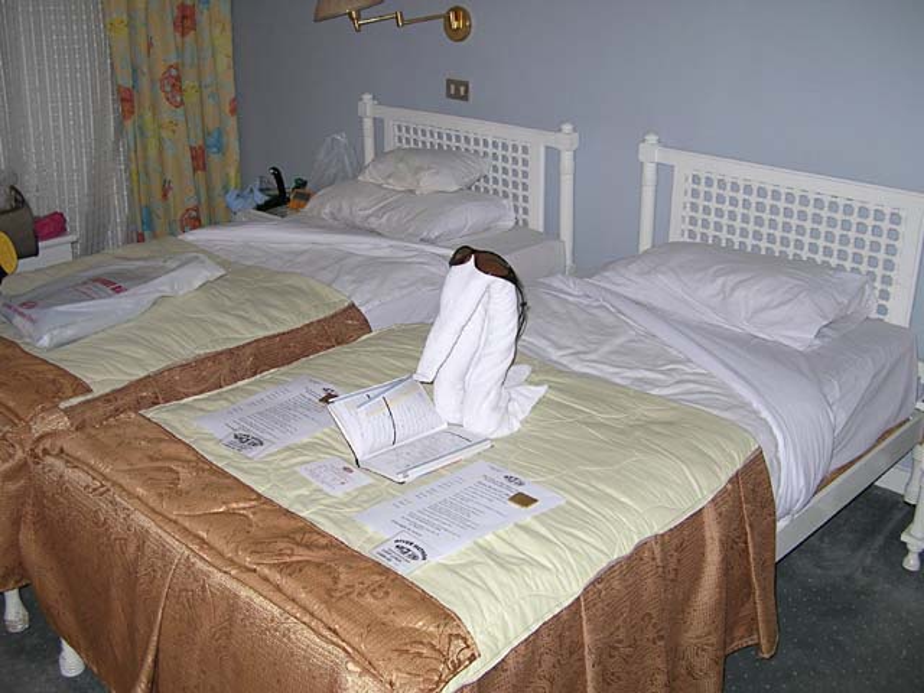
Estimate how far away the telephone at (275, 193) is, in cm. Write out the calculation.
Edges: (276, 166), (269, 212)
Physical size across the line of sight ≈ 19.6 cm
Size in pixels = sqrt((276 - 269)^2 + (212 - 166)^2) = 47 px
Focal length ≈ 960 px
Distance = focal length * physical size / size in pixels = 960 * 19.6 / 47 = 400.3 cm
